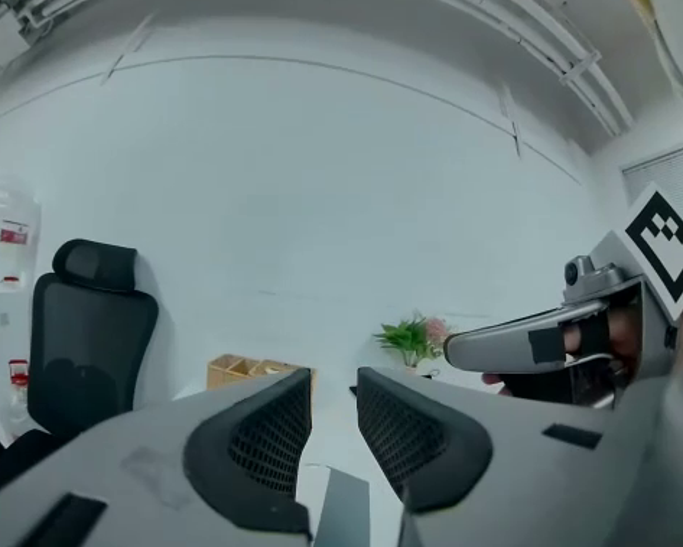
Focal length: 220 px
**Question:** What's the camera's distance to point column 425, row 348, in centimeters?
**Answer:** 67.9cm

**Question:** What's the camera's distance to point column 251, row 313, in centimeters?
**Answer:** 69.1cm

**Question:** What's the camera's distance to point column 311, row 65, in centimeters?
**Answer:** 77.7cm

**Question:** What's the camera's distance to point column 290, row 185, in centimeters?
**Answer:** 73.8cm

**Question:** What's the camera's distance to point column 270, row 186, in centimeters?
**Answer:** 72.3cm

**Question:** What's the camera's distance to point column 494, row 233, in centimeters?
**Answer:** 91.4cm

